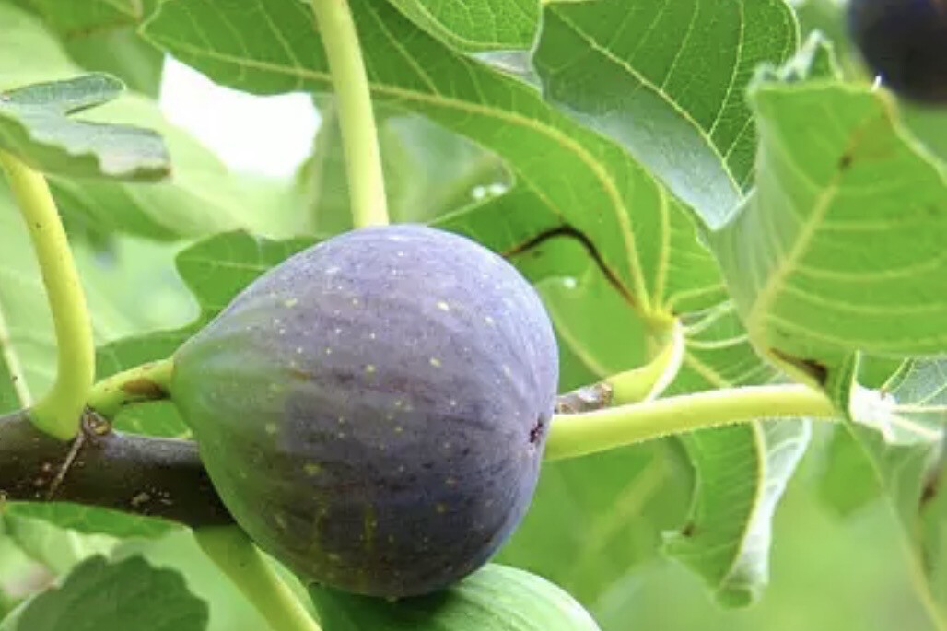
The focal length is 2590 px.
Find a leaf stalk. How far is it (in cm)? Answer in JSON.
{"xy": [61, 303], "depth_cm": 34.4}
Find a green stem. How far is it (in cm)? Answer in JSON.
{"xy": [680, 418], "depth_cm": 35.9}
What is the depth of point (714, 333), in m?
0.447
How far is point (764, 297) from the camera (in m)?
0.330
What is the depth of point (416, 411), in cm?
32.8
